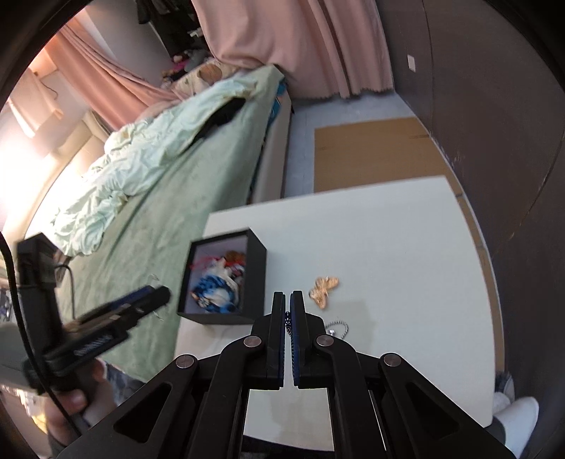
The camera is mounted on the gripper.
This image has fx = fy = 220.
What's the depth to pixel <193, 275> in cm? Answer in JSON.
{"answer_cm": 29.1}
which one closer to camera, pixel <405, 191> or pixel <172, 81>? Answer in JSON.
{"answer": "pixel <405, 191>"}
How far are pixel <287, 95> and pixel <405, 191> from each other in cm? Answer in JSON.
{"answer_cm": 136.4}
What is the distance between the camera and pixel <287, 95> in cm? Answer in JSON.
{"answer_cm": 125.4}
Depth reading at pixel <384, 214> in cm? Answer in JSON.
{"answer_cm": 28.1}
